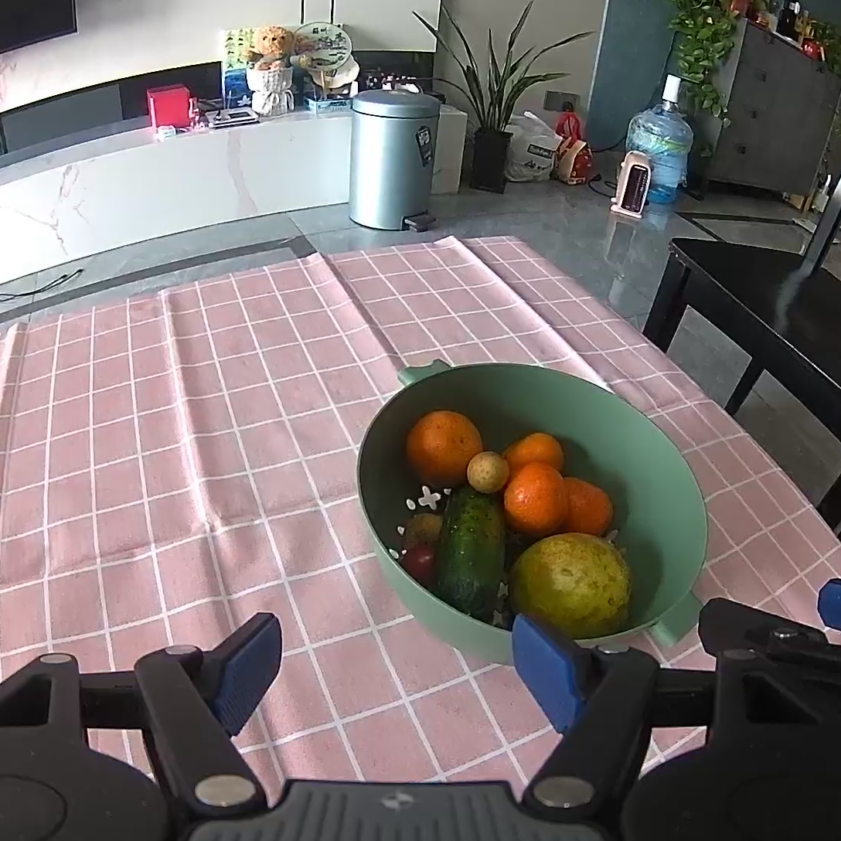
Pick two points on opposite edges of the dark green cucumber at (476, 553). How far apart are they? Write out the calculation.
Physical span ~ 3.5 cm
Opposite edges: (437, 546), (503, 559)
Span in the image = sqrt((503 - 437)**2 + (559 - 546)**2) = 67 px
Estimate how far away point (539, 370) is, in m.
0.369
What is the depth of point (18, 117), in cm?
124.0
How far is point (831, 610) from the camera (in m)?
0.158
